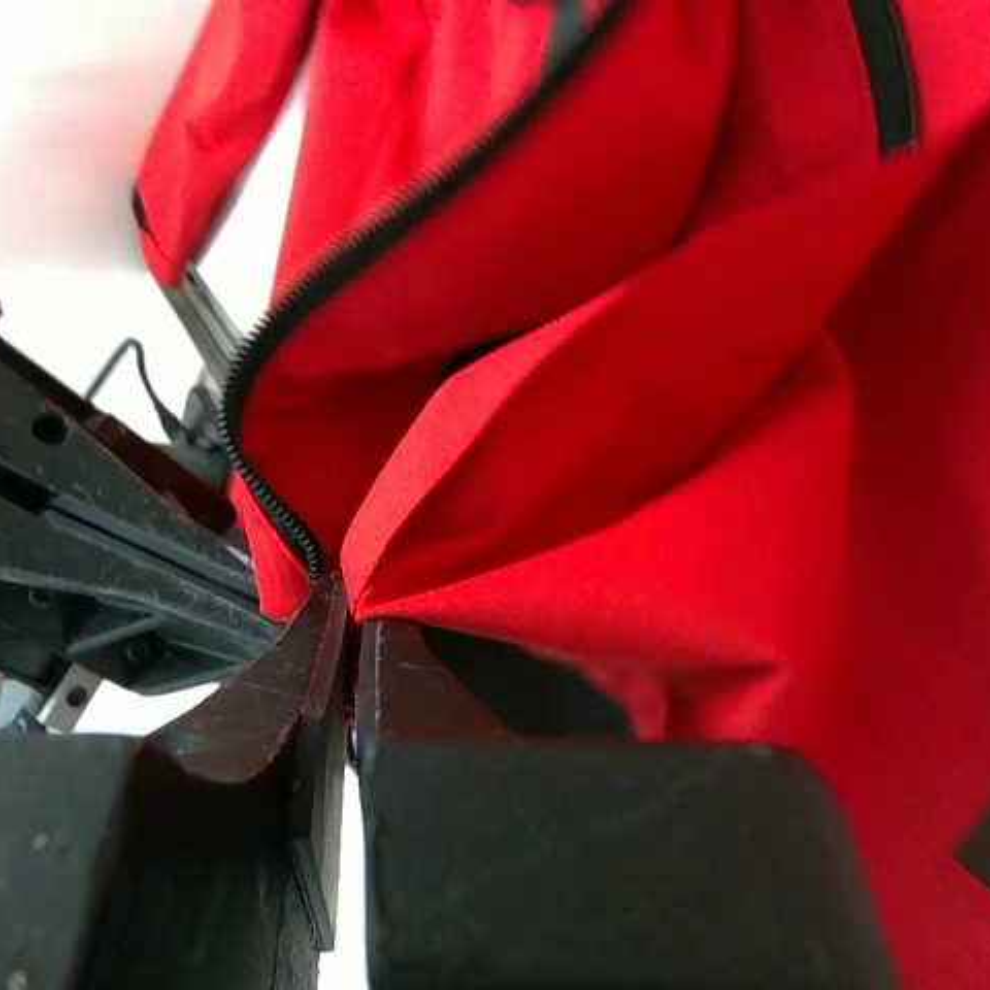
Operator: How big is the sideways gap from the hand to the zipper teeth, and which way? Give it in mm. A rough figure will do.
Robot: 9 to the right
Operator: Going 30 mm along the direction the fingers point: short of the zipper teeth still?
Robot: yes
